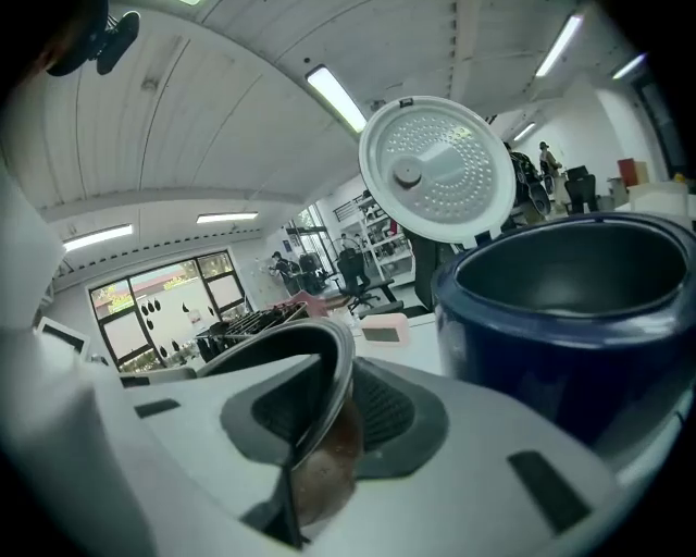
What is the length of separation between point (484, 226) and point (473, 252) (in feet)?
0.205

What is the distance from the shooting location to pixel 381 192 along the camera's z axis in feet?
0.719

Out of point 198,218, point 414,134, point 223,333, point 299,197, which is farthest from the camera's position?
point 299,197

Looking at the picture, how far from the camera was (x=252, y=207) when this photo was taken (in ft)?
10.018

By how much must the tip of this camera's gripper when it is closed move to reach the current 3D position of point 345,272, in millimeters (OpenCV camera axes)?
(118, -146, 2626)

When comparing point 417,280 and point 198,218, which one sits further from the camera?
point 198,218

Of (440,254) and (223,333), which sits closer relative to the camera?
(440,254)

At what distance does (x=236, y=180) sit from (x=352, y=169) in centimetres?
229.6

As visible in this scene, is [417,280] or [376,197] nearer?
[376,197]

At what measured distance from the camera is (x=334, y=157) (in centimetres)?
265.2

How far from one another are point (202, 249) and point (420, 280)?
14.673 feet

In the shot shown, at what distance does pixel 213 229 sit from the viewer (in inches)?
125.25

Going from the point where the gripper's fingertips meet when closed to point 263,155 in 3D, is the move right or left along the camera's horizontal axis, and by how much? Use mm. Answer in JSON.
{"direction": "left", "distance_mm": 1056}

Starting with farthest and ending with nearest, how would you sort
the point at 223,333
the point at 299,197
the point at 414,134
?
the point at 299,197, the point at 223,333, the point at 414,134

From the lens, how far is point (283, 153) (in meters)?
2.055

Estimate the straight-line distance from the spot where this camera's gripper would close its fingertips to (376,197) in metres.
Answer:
0.212

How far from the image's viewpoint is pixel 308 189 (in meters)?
3.597

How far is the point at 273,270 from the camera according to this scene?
435.1 centimetres

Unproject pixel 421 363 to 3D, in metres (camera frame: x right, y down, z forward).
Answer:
(0.180, 0.187, 0.312)

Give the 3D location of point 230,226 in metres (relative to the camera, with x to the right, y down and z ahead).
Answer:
(-2.653, -1.257, 3.510)

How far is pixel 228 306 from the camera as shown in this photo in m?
3.679

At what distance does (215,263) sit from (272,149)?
10.345 feet

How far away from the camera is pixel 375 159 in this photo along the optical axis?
21.6 cm

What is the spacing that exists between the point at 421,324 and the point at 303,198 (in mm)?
4121

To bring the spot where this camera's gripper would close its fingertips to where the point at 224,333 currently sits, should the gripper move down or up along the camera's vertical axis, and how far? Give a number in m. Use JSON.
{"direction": "down", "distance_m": 0.363}

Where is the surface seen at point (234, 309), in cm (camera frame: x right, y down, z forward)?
(-266.9, 80.6, 377.8)

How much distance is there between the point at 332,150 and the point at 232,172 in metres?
1.676
